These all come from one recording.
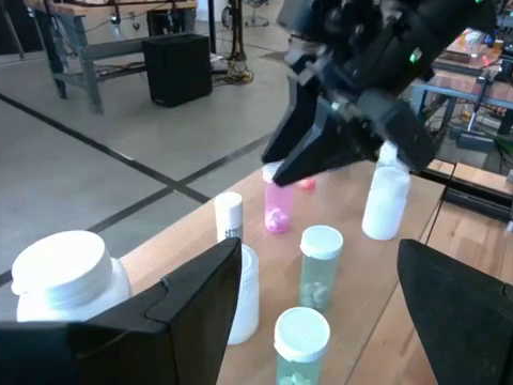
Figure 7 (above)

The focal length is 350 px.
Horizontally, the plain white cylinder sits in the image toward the right.
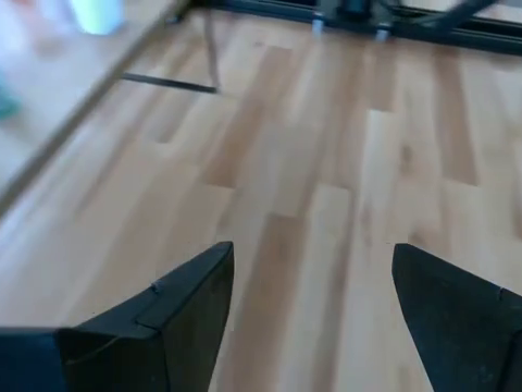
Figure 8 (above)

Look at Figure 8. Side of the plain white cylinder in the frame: left.
